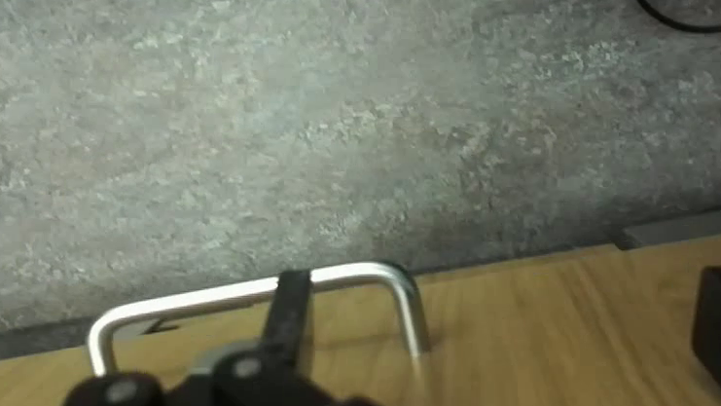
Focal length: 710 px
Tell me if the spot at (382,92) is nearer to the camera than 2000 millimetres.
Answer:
Yes.
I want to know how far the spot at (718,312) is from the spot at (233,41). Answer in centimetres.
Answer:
Around 88.7 centimetres.
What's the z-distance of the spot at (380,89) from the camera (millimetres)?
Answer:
Roughly 941 millimetres.
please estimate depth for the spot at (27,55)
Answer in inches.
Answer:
Around 40.3 inches.
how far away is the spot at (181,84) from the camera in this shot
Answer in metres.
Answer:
I'd say 0.990 metres.
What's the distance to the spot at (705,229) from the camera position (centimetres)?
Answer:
That's 72.3 centimetres.
